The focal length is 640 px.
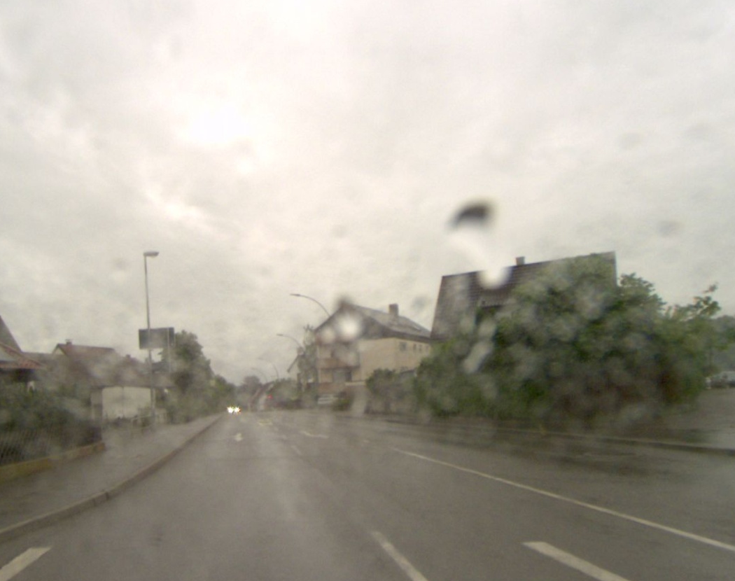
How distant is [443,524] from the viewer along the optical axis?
25.2 feet

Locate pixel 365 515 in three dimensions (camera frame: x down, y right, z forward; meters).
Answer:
(2.93, -0.05, 8.13)

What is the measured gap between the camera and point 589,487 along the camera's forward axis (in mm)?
10504

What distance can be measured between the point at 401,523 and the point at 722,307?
42091 mm

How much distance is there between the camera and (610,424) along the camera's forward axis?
21.6m

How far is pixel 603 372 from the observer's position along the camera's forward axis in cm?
2236

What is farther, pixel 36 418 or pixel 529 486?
pixel 36 418

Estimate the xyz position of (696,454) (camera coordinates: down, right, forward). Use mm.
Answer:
(3493, 6622, 14254)

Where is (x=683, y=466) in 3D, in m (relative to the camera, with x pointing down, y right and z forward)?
(3.43, 5.85, 13.03)

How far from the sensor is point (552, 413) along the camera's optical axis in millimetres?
23139

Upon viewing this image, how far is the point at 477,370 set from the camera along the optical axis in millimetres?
26925

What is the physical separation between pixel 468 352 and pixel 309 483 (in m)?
18.1

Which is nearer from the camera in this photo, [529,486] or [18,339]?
[529,486]

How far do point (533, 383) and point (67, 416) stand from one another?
1607 centimetres

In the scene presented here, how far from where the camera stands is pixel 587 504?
9.00m

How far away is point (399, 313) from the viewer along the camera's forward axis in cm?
7859

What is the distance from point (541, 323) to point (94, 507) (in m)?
17.6

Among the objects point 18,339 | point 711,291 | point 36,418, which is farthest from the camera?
point 18,339

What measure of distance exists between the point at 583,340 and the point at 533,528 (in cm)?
1473

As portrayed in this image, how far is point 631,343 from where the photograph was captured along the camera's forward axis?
21.5 metres

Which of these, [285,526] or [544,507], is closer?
[285,526]

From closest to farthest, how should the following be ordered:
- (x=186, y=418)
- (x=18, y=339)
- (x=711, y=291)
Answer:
(x=186, y=418) → (x=711, y=291) → (x=18, y=339)

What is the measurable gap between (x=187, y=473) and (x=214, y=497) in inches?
132
